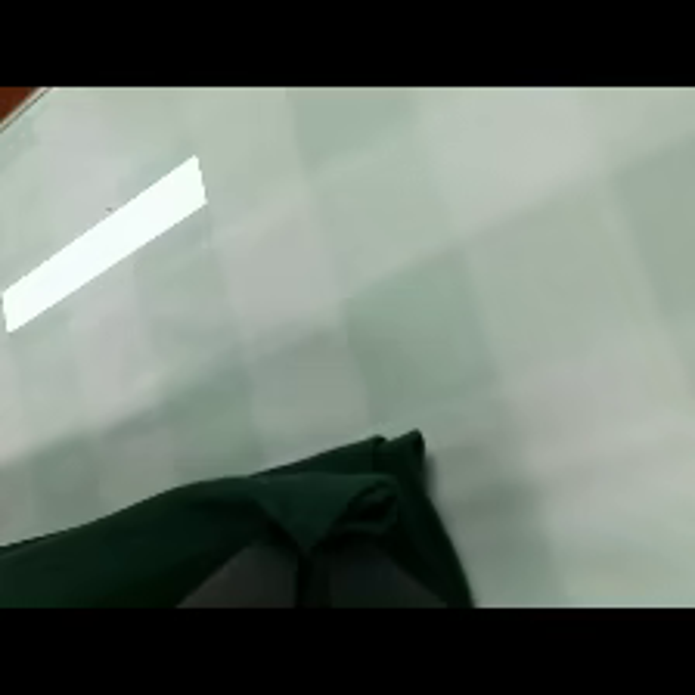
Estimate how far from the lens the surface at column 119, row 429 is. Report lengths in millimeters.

approximately 261 mm

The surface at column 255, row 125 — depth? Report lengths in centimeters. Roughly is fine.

approximately 23 cm

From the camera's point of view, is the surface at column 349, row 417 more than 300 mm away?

no

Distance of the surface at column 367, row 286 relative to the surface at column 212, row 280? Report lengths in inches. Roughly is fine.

approximately 2 in

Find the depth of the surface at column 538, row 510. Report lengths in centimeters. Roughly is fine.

approximately 18 cm

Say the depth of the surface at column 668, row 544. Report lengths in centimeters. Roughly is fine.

approximately 16 cm

